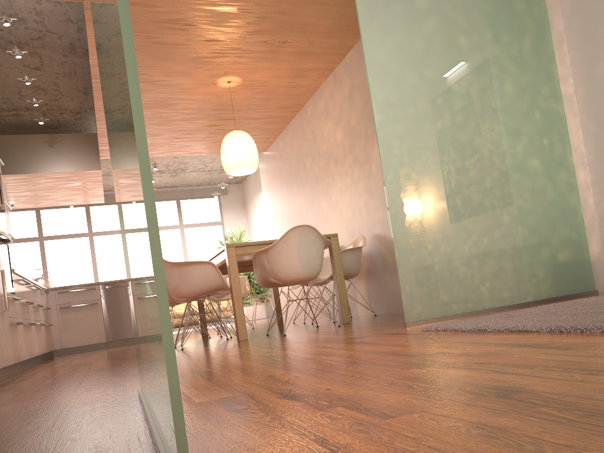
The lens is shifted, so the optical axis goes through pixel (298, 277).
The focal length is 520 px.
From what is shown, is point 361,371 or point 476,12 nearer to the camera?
point 361,371

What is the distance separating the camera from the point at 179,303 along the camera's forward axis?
5.76 meters

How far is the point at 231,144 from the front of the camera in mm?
5584

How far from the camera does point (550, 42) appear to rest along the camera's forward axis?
3.80 m

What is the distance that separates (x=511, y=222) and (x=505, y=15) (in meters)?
1.49

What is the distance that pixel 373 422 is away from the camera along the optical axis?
100 centimetres

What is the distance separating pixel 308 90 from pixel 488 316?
441 centimetres

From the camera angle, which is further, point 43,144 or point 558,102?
point 43,144

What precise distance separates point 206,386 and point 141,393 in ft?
0.78

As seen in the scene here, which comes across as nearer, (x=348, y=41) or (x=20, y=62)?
(x=348, y=41)

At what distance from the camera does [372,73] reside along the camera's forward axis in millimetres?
3276

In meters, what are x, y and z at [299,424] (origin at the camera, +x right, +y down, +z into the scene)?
(0.00, 0.30, 1.07)

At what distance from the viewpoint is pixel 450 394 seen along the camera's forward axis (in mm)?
1148

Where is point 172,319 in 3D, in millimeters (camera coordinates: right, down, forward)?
(-2510, 845, 10395)

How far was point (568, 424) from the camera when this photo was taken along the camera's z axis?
809 mm

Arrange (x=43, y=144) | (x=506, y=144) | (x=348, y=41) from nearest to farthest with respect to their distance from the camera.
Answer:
(x=506, y=144) → (x=348, y=41) → (x=43, y=144)

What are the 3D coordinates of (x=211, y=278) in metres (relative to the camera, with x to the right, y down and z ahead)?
(-0.73, 0.01, 4.38)

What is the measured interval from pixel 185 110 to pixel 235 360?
4.61 m

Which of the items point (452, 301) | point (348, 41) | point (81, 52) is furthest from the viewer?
point (81, 52)

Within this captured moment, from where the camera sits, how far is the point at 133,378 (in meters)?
2.49

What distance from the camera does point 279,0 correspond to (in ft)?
14.4

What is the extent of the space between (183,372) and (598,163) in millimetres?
3283

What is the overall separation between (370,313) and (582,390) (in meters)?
4.79
